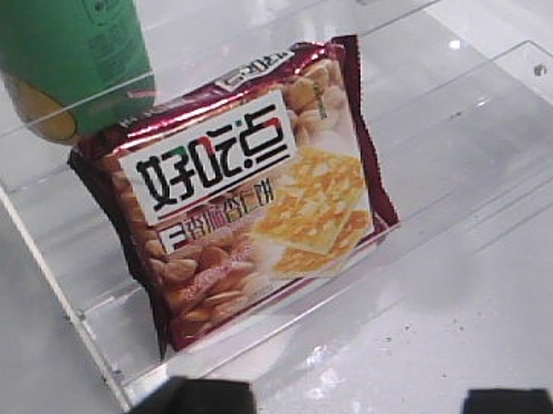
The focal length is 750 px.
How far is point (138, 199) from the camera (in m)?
0.325
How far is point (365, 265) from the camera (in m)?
0.435
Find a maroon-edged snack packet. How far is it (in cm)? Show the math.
Position in the image: (240, 191)
Endpoints: (122, 248), (367, 129)
Span in the image = √((367 − 122)² + (248 − 129)²) = 272 px
Physical span ≈ 13.5 cm
Depth = focal length × physical span ÷ span in the image = 750 × 13.5 ÷ 272 = 37.2 cm
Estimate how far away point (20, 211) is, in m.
0.460
